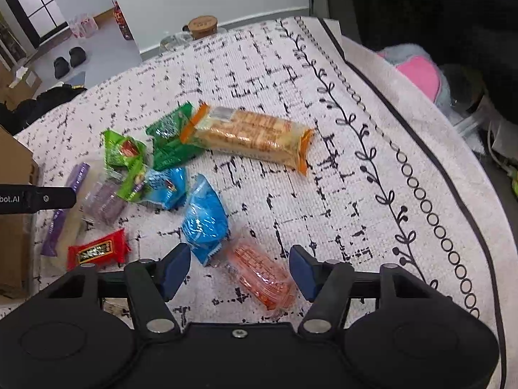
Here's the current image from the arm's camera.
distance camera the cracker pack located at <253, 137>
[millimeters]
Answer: I'd say 203 mm.
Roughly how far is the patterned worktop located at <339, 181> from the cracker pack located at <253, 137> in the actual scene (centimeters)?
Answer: Straight line: 7.5 cm.
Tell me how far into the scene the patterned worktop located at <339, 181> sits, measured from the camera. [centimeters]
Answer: It's about 19.6 cm away.
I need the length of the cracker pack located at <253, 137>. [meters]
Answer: 0.102 m, roughly.
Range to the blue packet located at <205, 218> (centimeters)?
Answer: The blue packet located at <205, 218> sits about 18.3 cm away.
